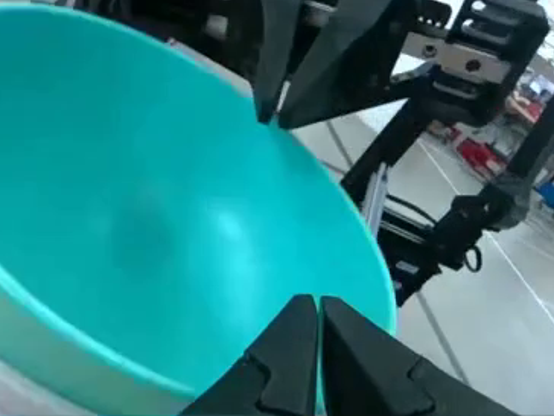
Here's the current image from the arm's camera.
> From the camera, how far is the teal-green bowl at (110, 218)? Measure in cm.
Roughly 18.8 centimeters.
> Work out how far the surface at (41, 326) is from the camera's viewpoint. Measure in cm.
Roughly 8.0 centimeters.
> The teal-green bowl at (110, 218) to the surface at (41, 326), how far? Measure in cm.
Roughly 11.1 centimeters.
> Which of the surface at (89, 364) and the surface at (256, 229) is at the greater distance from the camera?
The surface at (256, 229).
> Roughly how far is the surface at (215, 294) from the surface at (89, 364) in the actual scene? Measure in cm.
Roughly 10.9 centimeters.
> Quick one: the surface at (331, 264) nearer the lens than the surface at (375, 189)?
Yes.
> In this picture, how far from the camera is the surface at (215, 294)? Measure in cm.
Roughly 19.1 centimeters.
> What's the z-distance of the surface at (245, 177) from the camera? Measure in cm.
Roughly 19.6 centimeters.
